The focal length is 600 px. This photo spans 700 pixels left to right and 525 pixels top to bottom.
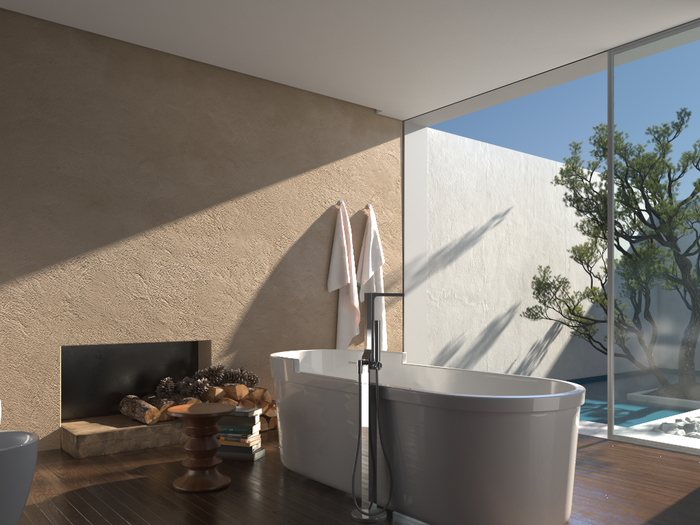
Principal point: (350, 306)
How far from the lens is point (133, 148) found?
4654 mm

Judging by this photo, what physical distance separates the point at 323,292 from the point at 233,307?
3.18ft

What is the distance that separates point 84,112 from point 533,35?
3333 millimetres

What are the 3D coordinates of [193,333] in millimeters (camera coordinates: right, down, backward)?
(-1286, 220, -4956)

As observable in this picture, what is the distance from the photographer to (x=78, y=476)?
3622 mm

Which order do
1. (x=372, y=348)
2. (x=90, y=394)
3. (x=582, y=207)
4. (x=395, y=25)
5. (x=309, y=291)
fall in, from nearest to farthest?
(x=372, y=348)
(x=395, y=25)
(x=90, y=394)
(x=309, y=291)
(x=582, y=207)

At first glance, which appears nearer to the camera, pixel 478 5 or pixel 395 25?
pixel 478 5

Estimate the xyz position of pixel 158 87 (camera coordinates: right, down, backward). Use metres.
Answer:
(-1.51, -1.73, -4.78)

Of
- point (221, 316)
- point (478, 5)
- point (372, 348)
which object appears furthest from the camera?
point (221, 316)

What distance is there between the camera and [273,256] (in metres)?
5.44

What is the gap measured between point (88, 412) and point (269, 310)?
1.69 metres

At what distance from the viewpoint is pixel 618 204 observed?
461 centimetres

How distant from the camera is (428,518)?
9.07ft

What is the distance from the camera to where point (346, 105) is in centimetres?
596

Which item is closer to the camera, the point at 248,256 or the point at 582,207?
the point at 248,256

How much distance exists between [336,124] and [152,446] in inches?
135

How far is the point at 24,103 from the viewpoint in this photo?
13.7 feet

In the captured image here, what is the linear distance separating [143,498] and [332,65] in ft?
11.8

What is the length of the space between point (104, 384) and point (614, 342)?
3969 millimetres

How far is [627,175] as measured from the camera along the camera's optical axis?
14.9 feet

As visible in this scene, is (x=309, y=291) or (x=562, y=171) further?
(x=562, y=171)

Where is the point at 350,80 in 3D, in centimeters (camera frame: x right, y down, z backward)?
(0, -198, -528)

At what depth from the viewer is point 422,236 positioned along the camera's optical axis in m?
6.62
